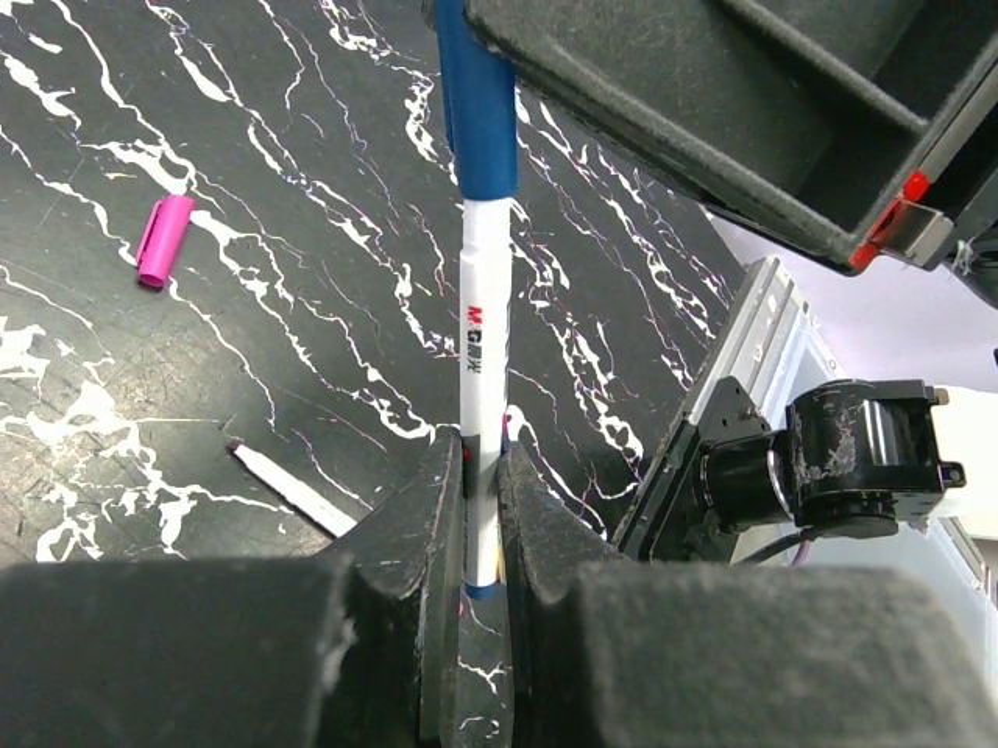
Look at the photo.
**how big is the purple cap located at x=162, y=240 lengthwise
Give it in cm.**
4.3

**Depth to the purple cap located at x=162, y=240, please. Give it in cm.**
25.6

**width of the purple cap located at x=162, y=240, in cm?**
1.6

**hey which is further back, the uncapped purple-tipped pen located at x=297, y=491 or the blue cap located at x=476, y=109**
uncapped purple-tipped pen

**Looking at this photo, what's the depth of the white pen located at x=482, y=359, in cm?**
11.8

